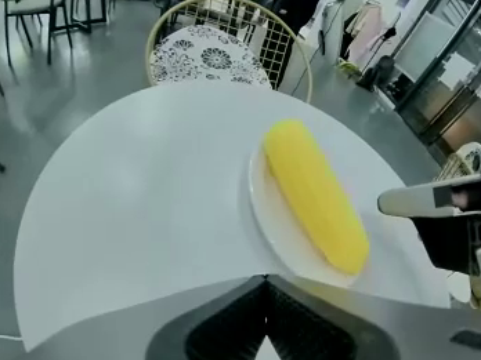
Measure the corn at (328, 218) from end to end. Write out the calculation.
Real span ≈ 15.6 cm
Edges: (275, 125), (359, 272)
Apparent span = √((359 - 275)² + (272 - 125)²) = 169 px
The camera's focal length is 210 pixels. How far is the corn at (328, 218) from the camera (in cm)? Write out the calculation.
Depth = focal length · real span / apparent span = 210 · 15.6 / 169 = 19.4 cm
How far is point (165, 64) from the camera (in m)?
0.533
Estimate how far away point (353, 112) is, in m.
2.737
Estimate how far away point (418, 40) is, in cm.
312.1
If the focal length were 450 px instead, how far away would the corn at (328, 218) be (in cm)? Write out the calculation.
Depth = focal length · real span / apparent span = 450 · 15.6 / 169 = 41.5 cm
